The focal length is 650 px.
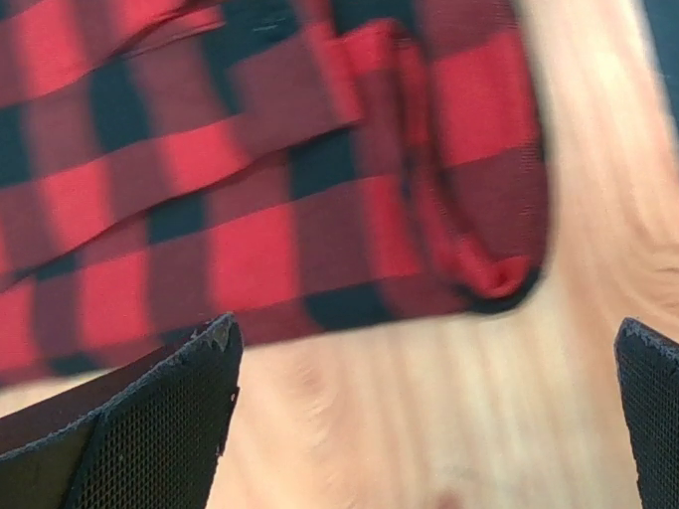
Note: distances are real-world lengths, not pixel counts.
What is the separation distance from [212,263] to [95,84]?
0.097 metres

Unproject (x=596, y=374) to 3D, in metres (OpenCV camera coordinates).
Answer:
(0.092, 0.043, 0.219)

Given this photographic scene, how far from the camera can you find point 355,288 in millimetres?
253

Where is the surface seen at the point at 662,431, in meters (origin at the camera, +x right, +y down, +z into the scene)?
(0.059, 0.033, 0.111)

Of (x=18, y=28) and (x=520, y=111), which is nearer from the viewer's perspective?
(x=520, y=111)

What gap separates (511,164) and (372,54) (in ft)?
0.217

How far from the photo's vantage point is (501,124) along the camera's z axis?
0.224 meters

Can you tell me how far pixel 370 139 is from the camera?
24.5 cm

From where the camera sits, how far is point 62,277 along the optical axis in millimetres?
333

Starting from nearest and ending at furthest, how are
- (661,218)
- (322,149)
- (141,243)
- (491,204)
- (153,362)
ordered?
(153,362) < (661,218) < (491,204) < (322,149) < (141,243)

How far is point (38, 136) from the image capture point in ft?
1.070

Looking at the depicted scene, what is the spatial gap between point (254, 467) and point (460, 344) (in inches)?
4.58

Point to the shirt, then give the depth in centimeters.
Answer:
(144, 131), 29.4 centimeters

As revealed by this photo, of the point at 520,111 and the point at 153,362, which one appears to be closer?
the point at 153,362

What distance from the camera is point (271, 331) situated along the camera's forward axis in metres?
0.281

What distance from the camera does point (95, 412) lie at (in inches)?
3.75

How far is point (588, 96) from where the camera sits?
8.40 inches

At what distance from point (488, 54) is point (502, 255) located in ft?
0.239
